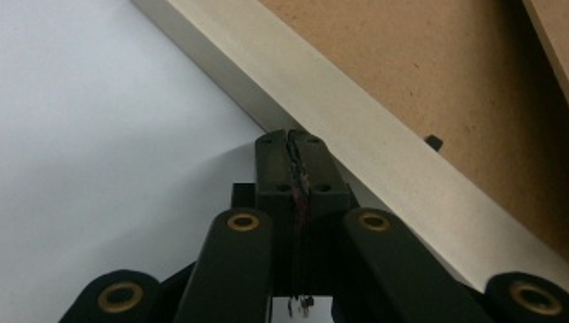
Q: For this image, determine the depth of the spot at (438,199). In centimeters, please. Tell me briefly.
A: About 10.3 cm.
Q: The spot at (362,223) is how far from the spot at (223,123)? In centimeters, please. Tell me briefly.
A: roughly 6.4 cm
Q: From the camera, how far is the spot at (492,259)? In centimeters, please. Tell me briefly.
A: Depth: 9.6 cm.
